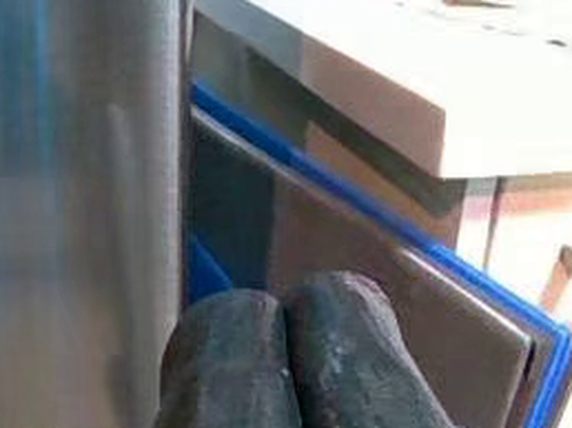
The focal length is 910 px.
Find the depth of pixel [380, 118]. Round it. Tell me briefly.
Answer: Maybe 0.48 m.
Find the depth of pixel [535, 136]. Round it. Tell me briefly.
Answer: Maybe 0.44 m.
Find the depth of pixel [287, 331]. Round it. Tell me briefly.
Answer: Maybe 0.09 m.
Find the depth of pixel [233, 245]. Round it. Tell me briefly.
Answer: Maybe 0.59 m.
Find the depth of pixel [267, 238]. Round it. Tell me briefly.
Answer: Maybe 0.56 m.
